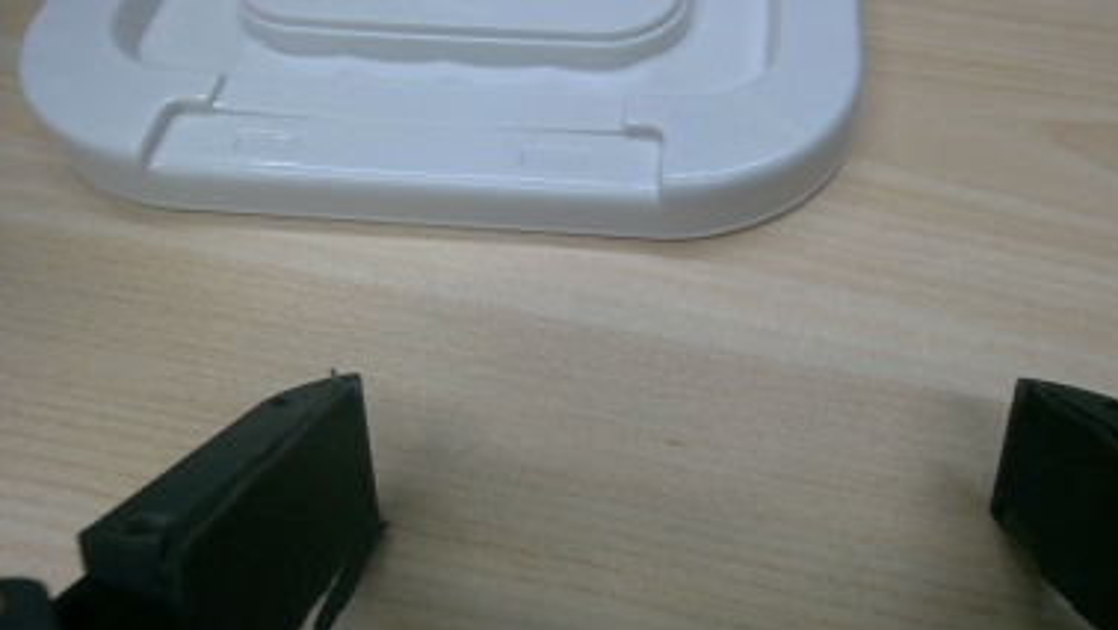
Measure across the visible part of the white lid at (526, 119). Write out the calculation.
Real span ≈ 14.9 cm
Endpoints: (42, 119), (850, 119)
Span in the image = 850 - 42 = 808 px
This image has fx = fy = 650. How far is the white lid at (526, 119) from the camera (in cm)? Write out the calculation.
Distance = focal length * real span / span in the image = 650 * 14.9 / 808 = 12.0 cm
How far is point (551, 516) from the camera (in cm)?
9.8
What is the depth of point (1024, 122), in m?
0.134
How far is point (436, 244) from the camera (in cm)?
12.0
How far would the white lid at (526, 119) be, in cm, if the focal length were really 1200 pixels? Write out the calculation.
Distance = focal length * real span / span in the image = 1200 * 14.9 / 808 = 22.1 cm
